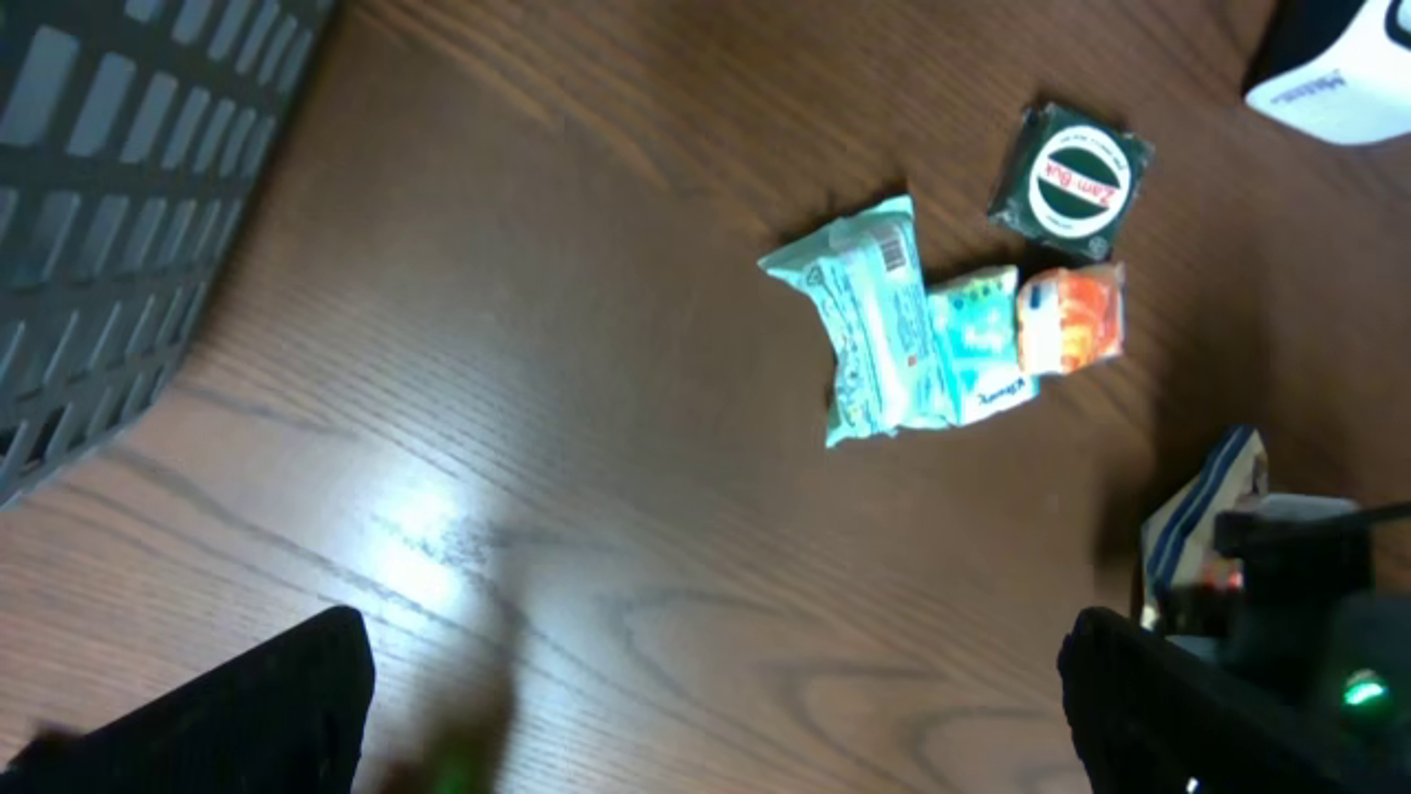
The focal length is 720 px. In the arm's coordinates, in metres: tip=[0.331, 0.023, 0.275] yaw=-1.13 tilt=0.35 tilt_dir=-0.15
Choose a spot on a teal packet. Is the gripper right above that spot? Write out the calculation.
Teal packet: pixel (849, 265)
Spot straight below the gripper: (599, 371)
Gap right in the image ≈ 0.119 m
Gap up in the image ≈ 0.056 m
Image right, in the arm's axes = (cos(yaw), sin(yaw)) = (cos(-1.13), sin(-1.13)) = (0.427, -0.904)
Image up, in the arm's axes = (-sin(yaw), cos(yaw)) = (0.904, 0.427)
Move = gap right × image right + gap up × image up = 0.119 × (0.427, -0.904) + 0.056 × (0.904, 0.427) = (0.101, -0.084) m
New position = tip + move = (0.331, 0.023) + (0.101, -0.084) = (0.432, -0.061) m
Distance to move = √(0.101² + (-0.084)²) = 0.131 m
Lined up (within 0.02 m)? 0.131 ≥ 0.02, so no
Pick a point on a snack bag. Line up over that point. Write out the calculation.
Snack bag: pixel (1070, 298)
Spot straight below the gripper: (599, 371)
Gap right in the image ≈ 0.228 m
Gap up in the image ≈ 0.041 m
Image right, in the arm's axes = (cos(yaw), sin(yaw)) = (cos(-1.13), sin(-1.13)) = (0.427, -0.904)
Image up, in the arm's axes = (-sin(yaw), cos(yaw)) = (0.904, 0.427)
Move = gap right × image right + gap up × image up = 0.228 × (0.427, -0.904) + 0.041 × (0.904, 0.427) = (0.134, -0.189) m
New position = tip + move = (0.331, 0.023) + (0.134, -0.189) = (0.465, -0.166) m
Distance to move = √(0.134² + (-0.189)²) = 0.232 m
Lined up before moving (within 0.02 m)? 0.232 ≥ 0.02, so no
